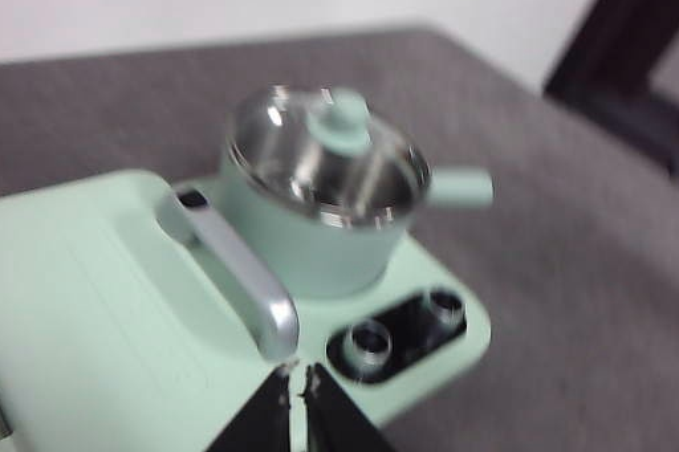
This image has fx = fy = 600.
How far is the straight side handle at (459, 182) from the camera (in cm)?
55.5
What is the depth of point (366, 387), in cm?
41.0
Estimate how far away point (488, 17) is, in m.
1.235
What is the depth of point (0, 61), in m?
0.677
